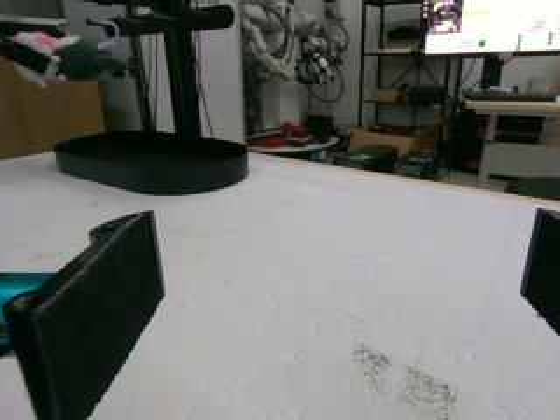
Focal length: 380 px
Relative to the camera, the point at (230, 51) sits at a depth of 2467 mm.
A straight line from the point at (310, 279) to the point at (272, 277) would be 26 mm long.
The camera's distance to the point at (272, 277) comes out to 256 mm.
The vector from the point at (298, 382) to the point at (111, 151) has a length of 540 mm.
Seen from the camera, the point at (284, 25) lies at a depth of 2906 mm.
